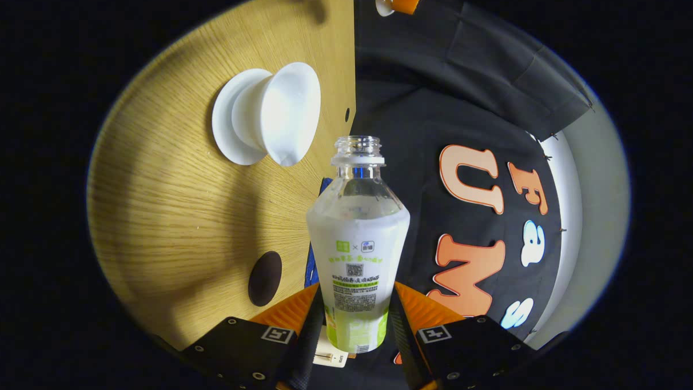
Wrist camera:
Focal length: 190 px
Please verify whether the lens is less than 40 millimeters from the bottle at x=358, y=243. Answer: Nope.
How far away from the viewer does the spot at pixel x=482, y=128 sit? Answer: 680 millimeters.
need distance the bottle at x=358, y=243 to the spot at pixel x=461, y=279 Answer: 628 millimeters.
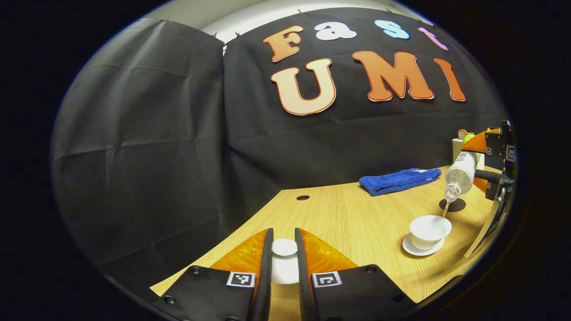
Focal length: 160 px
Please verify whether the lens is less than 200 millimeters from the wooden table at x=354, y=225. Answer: Nope.
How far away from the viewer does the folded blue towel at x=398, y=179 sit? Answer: 512 millimeters.
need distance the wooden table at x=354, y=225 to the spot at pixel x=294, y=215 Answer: 211 millimeters.
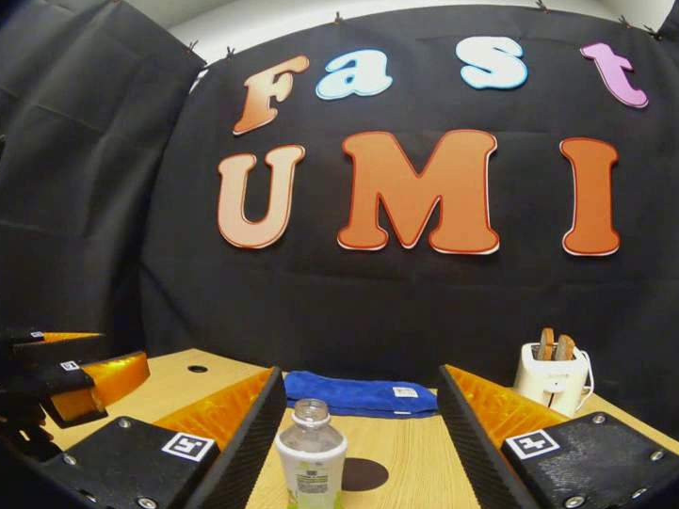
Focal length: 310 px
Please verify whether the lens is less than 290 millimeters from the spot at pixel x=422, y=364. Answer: Nope.
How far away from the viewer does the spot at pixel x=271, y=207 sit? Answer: 799 millimeters.
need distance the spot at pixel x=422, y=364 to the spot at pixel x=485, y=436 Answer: 627 millimeters.
